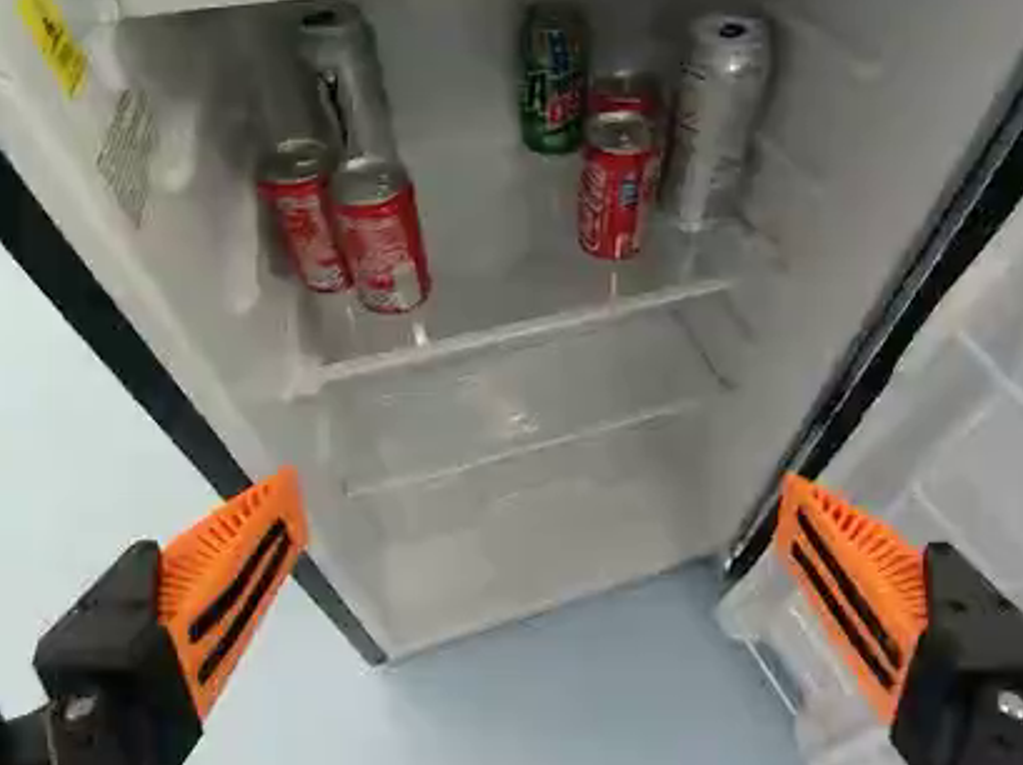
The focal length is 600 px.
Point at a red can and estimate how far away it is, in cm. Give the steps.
Location: (621, 141)
Endpoints: (608, 258), (625, 112)
Size in the image = √((625 - 608)² + (258 - 112)²) = 147 px
Real size ≈ 11.2 cm
Depth = focal length × real size / size in the image = 600 × 11.2 / 147 = 45.7 cm
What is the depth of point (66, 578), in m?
0.70
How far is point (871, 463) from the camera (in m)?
0.38
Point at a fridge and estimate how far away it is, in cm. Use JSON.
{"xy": [1004, 291], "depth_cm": 26.8}
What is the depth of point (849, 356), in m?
0.44
